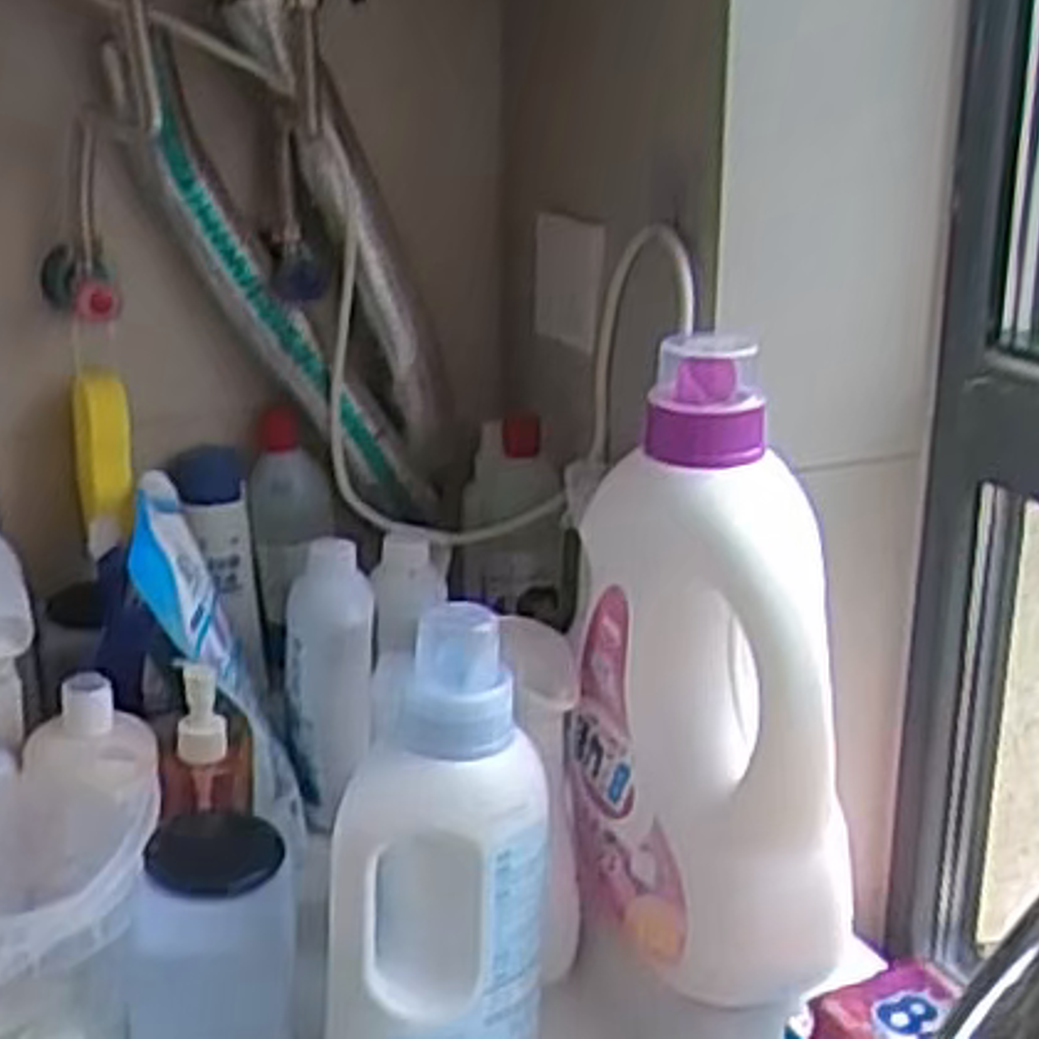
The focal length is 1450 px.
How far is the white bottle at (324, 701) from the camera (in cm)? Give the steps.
Edges: (331, 537), (324, 829)
Actual size ≈ 19.0 cm
Size in pixels = √((331 - 324)² + (829 - 537)²) = 292 px
Depth = focal length · actual size / size in pixels = 1450 · 19.0 / 292 = 94.3 cm
